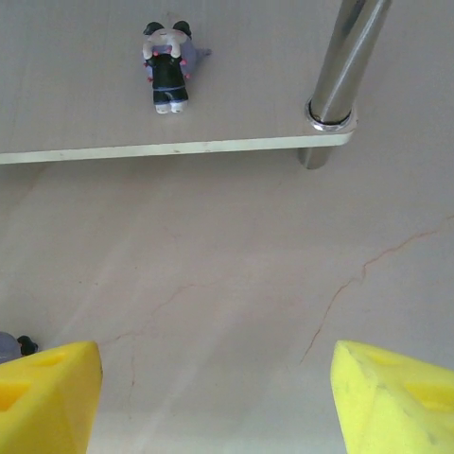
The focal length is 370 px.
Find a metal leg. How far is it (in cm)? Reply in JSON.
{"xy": [358, 24], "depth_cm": 17.4}
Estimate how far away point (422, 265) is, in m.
0.275
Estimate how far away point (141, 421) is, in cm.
26.4
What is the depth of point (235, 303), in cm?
28.1
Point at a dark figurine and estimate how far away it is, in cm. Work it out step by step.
Location: (171, 57)
Edges: (176, 23), (179, 112)
Size in pixels = sqrt((179 - 176)^2 + (112 - 23)^2) = 89 px
Physical size: about 5.8 cm
Depth = focal length * physical size / size in pixels = 370 * 5.8 / 89 = 24.1 cm
